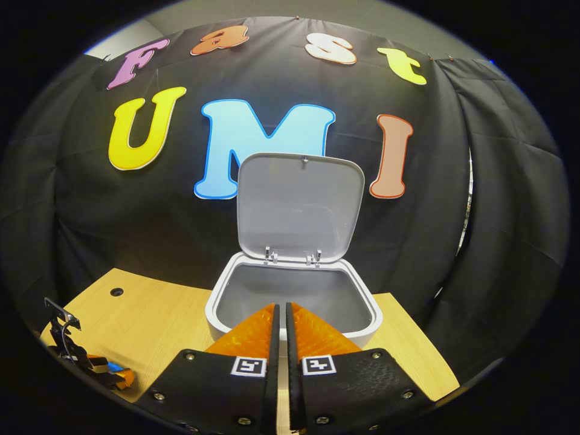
[request] how far point (x=392, y=255) from point (x=151, y=224)
(Unit: centimeters) Return JSON.
[reply] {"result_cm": 79.7}
[request] how far point (x=194, y=113) from point (x=388, y=173)
(Unit: centimeters) Return JSON.
[reply] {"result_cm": 58.7}
[request] how far point (x=296, y=141) from point (x=360, y=118)
(Unit: centimeters) Return JSON.
[reply] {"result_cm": 21.6}
[request] Report the depth value at point (x=360, y=118). (Unit: centimeters) Return JSON.
[reply] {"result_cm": 46.4}
[request] Depth estimate for point (x=392, y=255), please. (Unit: centimeters) Return JSON.
[reply] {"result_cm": 59.9}
[request] please estimate depth for point (x=296, y=141)
(Unit: centimeters) Return JSON.
[reply] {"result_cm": 44.9}
[request] Say the depth of point (x=151, y=224). (Unit: centimeters) Return JSON.
[reply] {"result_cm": 47.2}
